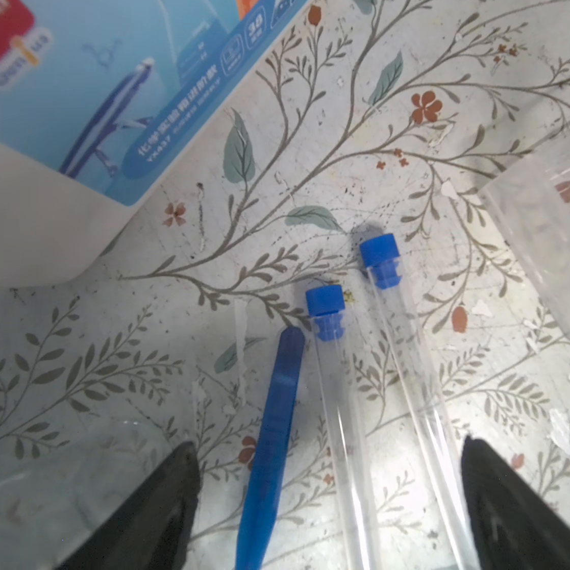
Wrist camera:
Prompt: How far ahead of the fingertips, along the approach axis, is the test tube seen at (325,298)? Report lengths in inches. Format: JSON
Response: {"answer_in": 2.3}

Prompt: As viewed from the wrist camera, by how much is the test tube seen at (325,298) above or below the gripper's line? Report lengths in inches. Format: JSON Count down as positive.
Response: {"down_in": -0.5}

